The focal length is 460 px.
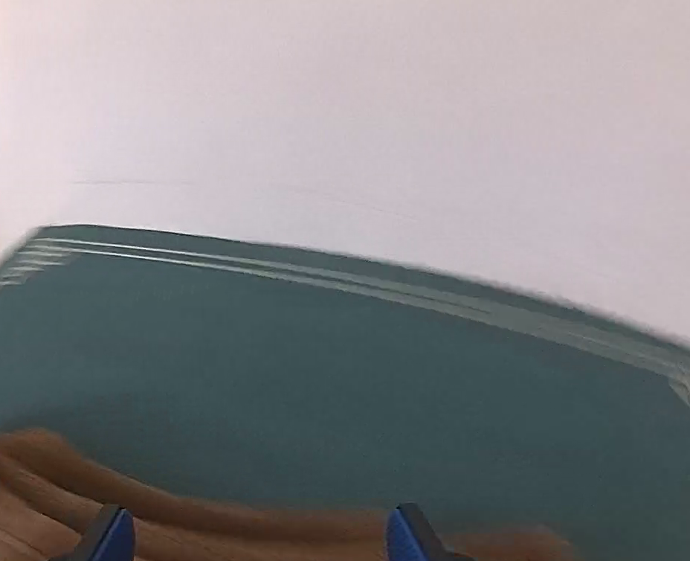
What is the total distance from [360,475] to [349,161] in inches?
8.88

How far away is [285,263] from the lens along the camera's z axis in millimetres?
388

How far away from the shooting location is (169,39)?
1.004ft

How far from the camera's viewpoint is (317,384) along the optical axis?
11.20 inches

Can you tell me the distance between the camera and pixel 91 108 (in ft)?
1.194

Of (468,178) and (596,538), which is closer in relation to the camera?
(596,538)

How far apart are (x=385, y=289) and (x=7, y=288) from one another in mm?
363

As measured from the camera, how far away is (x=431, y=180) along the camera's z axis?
334 millimetres

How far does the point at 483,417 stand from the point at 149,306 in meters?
0.260

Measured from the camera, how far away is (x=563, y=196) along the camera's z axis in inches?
11.99

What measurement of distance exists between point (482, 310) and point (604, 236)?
0.384ft

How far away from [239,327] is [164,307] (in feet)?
0.222

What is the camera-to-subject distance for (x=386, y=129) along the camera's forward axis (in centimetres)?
31.9

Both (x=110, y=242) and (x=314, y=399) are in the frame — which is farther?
(x=110, y=242)

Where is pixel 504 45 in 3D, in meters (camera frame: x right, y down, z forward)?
(0.106, -0.152, 0.254)

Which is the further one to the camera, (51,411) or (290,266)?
(290,266)

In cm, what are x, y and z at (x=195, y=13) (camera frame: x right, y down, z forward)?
(-9.6, -20.5, 28.8)

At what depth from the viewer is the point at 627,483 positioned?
23.2 cm

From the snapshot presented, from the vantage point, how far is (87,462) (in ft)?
0.690

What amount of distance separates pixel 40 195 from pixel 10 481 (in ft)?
1.258

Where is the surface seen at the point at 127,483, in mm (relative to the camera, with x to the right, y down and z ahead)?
(-114, 106, 206)
